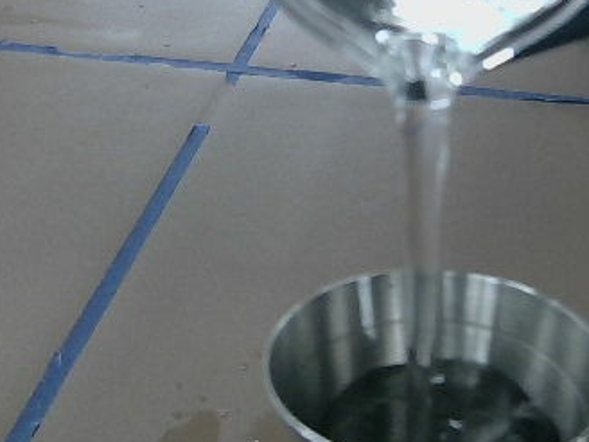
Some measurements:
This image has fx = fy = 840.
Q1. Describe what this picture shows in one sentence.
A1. A clear liquid streams from a shiny, see-through vessel at the top into a round metal container on a brown surface marked with blue tape.

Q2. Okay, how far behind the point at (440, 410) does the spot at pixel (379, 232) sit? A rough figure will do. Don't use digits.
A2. two hundred seventy-two millimetres

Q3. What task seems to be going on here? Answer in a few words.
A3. Pouring a clear liquid

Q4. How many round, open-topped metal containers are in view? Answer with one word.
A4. One

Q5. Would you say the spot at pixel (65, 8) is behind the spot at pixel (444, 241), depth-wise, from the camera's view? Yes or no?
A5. yes

